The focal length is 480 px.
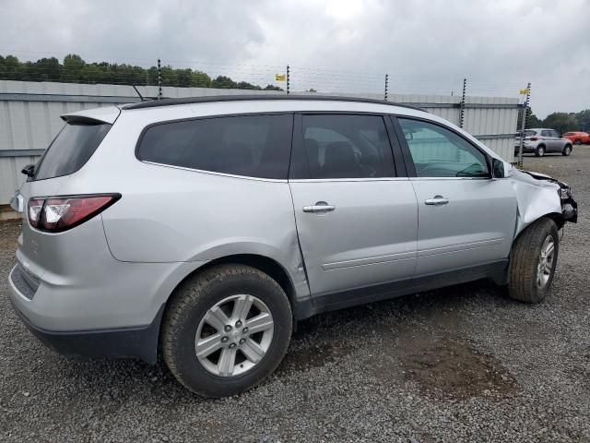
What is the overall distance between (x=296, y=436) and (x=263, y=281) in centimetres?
82

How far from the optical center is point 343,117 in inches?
129

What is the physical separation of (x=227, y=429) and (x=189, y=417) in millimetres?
239

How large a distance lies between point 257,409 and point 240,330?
0.44 m

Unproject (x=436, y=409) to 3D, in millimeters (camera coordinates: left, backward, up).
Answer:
(-786, -2656, -1042)

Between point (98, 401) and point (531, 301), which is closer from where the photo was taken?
point (98, 401)

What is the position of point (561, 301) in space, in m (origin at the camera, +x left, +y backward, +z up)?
(-2.42, -4.34, -0.72)

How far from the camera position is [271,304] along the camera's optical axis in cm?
278

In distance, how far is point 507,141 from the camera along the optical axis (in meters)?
14.6

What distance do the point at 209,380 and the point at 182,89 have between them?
7.22m

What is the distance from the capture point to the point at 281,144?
2.96 metres

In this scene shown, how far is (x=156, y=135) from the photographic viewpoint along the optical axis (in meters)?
2.59

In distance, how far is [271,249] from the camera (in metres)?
2.73

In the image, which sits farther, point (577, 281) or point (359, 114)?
point (577, 281)

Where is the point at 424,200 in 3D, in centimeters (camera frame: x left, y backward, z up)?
(-91, -337, 15)

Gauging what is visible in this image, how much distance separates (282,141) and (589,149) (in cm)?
3458

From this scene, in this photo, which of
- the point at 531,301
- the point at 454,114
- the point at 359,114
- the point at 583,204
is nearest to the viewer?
the point at 359,114

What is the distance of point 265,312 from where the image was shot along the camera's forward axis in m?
2.79

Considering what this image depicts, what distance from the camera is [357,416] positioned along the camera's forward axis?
2.59 metres

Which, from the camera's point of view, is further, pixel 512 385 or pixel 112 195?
pixel 512 385

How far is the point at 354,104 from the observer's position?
3.36m

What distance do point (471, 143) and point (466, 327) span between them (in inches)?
57.6

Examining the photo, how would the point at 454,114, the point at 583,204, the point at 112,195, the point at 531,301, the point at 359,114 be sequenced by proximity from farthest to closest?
1. the point at 454,114
2. the point at 583,204
3. the point at 531,301
4. the point at 359,114
5. the point at 112,195
